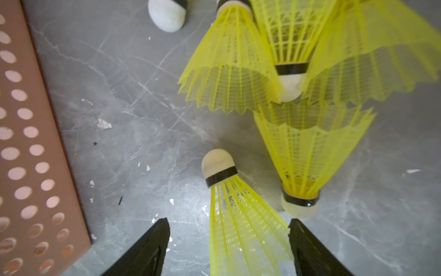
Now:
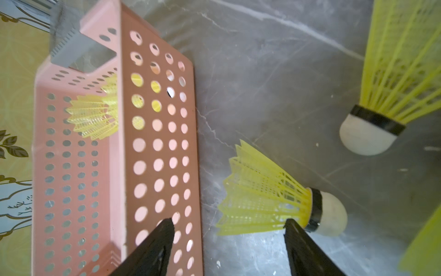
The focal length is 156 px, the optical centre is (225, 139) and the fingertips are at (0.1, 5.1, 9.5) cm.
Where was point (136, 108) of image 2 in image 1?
out of view
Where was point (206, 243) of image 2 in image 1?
[75, 169]
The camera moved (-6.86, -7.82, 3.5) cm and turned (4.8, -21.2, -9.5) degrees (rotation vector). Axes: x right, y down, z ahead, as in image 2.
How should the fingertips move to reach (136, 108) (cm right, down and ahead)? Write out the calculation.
In image 1: out of view, so can't triangulate
Depth by eye ≈ 10.7 cm
Right of the camera ≈ -6.1 cm
Down from the camera ≈ -1.9 cm
From the fingertips = (right, down, depth) - fingertips = (-6.1, -1.9, 10.7) - (0.1, 5.1, 9.5) = (-6.2, -7.0, 1.2) cm
Between the fingers? no
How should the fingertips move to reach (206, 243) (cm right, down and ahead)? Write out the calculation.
In image 1: (75, 169)
Lens distortion: small
Without the rotation = (75, 169) rotated by (-4.8, 21.2, 9.5) degrees = (156, 159)
Shift in y = 159 - 243 = -84 px
Pixels from centre = 159 - 139 = 20 px
Depth = (focal length · move down - pixels from centre · move ahead) / shift = (156 · (-7.82) - 20 · 3.5) / (-84) = (-1219.92 - 70) / (-84) = -1289.92 / (-84) = 15.4 cm
Right of the camera ≈ -1.9 cm
Down from the camera ≈ 9.6 cm
From the fingertips = (right, down, depth) - fingertips = (-1.9, 9.6, 15.4) - (0.1, 5.1, 9.5) = (-2.0, 4.5, 5.9) cm
Between the fingers? no
